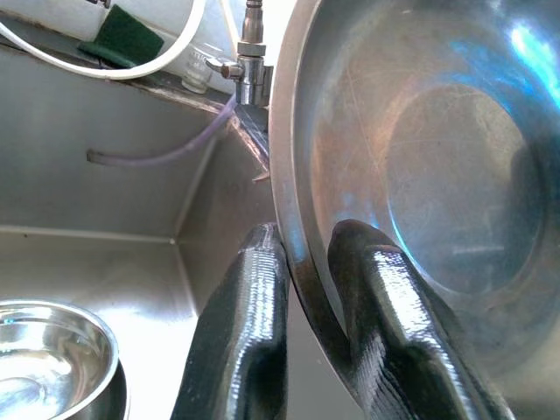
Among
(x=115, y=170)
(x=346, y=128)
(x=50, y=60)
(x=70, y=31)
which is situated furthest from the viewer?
(x=115, y=170)

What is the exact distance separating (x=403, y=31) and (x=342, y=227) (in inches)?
3.65

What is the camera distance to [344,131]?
123 mm

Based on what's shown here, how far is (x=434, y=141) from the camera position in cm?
14.2

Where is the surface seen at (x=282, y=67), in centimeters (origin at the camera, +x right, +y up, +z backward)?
(0.0, 3.8, -9.5)

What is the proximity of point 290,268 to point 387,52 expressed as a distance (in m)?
0.096

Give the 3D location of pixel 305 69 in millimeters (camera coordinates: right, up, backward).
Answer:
(7, 41, -102)

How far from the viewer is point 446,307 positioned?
0.209 ft

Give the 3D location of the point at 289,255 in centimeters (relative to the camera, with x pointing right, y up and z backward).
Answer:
(0.1, -1.2, -8.5)

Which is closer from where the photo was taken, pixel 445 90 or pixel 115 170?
pixel 445 90

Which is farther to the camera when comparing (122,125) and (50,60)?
(122,125)

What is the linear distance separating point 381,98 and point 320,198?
0.163ft

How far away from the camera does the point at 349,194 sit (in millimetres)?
121

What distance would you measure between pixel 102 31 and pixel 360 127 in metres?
0.392

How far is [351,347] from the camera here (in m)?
0.078

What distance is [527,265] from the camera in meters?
0.153

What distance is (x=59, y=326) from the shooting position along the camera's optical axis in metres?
0.335

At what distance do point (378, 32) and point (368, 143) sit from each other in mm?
41

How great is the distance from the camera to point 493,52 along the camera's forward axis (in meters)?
0.153

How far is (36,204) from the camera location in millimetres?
418

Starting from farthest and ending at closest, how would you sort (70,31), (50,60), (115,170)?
(115,170)
(70,31)
(50,60)

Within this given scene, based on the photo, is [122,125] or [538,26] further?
[122,125]
